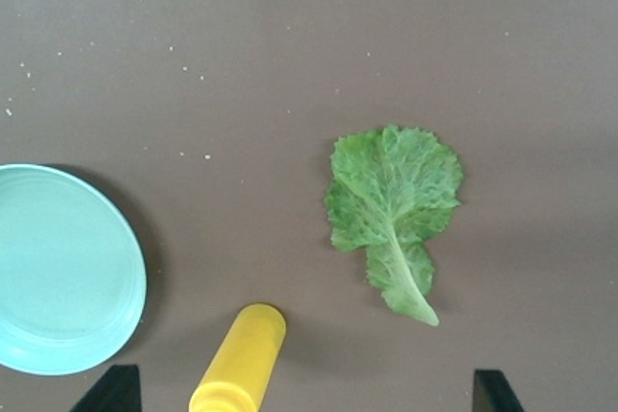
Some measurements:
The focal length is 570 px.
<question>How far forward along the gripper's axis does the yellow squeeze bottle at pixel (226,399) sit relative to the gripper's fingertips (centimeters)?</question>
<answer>20.1</answer>
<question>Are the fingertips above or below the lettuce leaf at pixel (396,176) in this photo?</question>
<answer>below</answer>
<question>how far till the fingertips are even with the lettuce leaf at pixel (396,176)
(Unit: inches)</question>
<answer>12.3</answer>
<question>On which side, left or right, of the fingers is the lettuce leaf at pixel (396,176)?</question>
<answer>right</answer>
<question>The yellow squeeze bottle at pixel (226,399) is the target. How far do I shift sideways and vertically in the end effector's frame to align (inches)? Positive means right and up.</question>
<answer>(-2.7, -4.5)</answer>
